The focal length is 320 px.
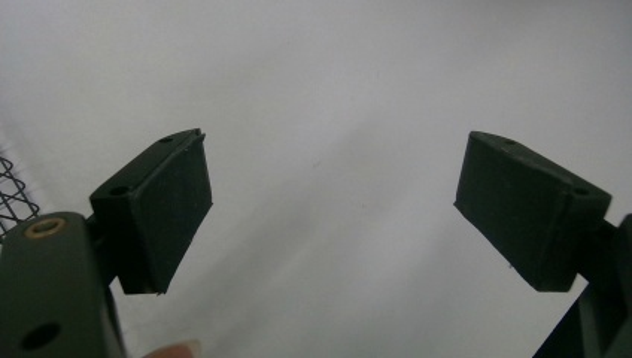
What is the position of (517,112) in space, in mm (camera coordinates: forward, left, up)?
(187, -117, 39)

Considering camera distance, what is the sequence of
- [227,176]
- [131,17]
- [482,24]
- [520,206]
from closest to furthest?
1. [520,206]
2. [227,176]
3. [131,17]
4. [482,24]

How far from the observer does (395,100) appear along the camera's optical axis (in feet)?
0.595

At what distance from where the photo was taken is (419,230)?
0.518 feet

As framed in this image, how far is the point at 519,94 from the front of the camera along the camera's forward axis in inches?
7.54

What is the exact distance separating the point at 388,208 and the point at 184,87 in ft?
0.405

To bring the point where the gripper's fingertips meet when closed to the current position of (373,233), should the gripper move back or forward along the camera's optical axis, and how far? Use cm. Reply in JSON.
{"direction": "forward", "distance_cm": 4.7}

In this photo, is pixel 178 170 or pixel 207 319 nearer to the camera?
pixel 178 170

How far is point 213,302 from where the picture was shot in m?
0.138

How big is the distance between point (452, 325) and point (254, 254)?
0.311 feet

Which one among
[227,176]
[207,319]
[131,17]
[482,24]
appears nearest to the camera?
[207,319]

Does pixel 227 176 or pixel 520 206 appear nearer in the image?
pixel 520 206

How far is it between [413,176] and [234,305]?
4.15 inches

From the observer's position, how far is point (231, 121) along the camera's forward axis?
0.167m

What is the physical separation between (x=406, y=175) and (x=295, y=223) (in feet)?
0.203

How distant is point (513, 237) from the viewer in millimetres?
83

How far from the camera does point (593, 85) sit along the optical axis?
200 millimetres

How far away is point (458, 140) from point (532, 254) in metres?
0.110

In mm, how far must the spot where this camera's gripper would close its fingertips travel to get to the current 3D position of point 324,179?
54

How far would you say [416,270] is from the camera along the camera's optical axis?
0.496 feet

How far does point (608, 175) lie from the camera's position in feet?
0.589

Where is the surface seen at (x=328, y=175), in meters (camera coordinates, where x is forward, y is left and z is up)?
(0.162, -0.006, 0.002)

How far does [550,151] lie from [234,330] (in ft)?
0.620

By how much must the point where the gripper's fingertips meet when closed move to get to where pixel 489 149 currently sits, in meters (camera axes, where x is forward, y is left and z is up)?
(-0.016, -0.045, 0.004)

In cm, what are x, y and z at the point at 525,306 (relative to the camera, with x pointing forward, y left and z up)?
(15.1, -9.8, -6.0)

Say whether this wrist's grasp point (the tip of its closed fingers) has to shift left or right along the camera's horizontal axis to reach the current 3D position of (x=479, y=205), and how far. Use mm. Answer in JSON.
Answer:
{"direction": "right", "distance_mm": 44}

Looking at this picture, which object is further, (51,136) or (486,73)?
(486,73)
